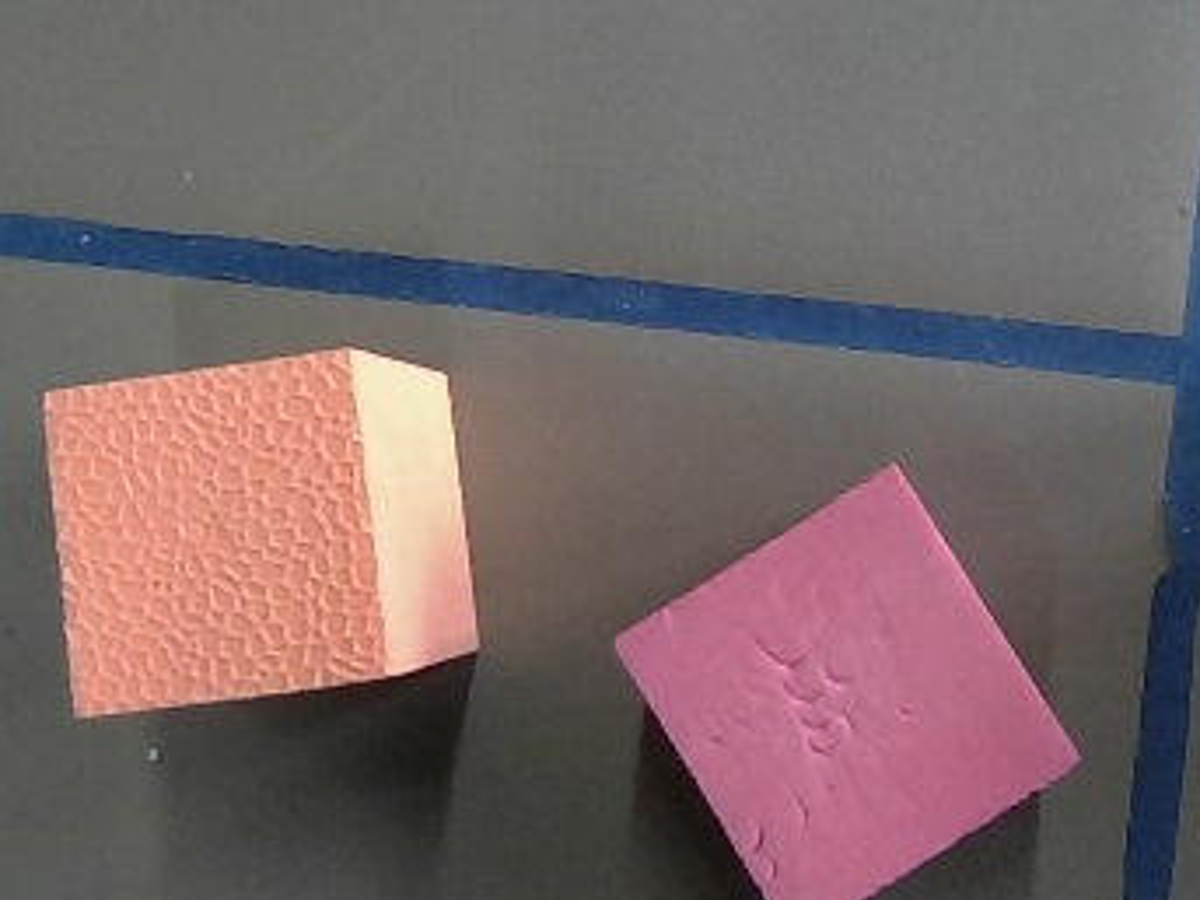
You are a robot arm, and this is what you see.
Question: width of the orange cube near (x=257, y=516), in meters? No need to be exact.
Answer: roughly 0.08 meters

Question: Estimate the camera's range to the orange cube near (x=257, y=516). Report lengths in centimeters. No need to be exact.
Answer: About 29 centimeters.

